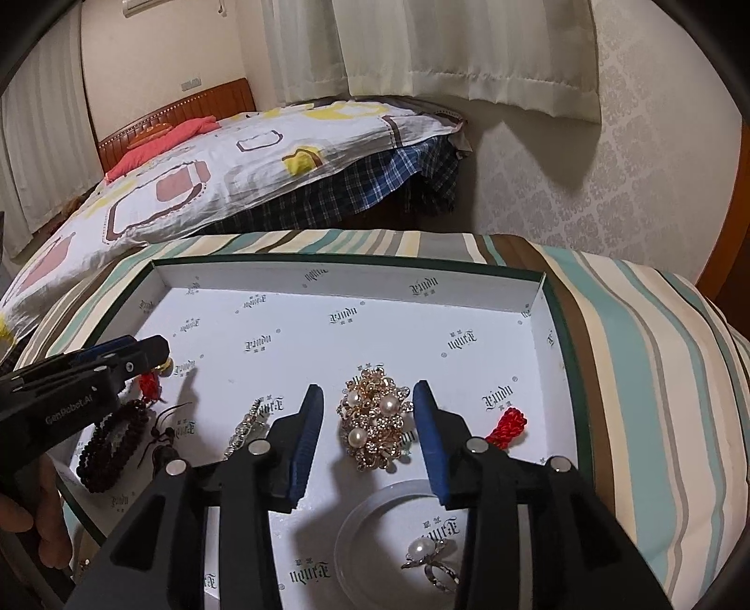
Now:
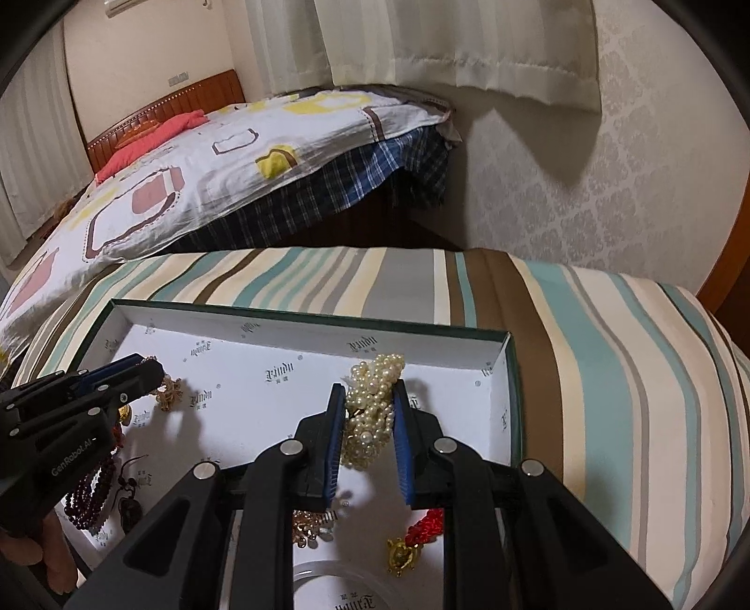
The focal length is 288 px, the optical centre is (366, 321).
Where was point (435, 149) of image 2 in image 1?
[447, 159]
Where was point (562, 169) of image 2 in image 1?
[565, 177]
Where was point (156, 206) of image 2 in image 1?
[182, 195]
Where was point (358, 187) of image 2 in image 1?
[377, 190]
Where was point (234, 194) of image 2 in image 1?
[261, 188]
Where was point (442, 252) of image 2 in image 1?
[470, 235]
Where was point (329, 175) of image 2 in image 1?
[350, 177]
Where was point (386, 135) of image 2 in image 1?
[403, 142]
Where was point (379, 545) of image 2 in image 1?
hidden
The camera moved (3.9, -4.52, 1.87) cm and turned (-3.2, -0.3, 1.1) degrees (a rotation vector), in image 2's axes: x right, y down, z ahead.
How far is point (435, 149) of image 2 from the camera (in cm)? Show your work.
Same point in image 1: (447, 159)
Lens distortion: too large to triangulate
Depth by eye ≈ 64.3 cm
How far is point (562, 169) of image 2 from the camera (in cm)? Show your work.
Same point in image 1: (565, 177)
Lens distortion: too large to triangulate
Depth by eye ≈ 44.2 cm
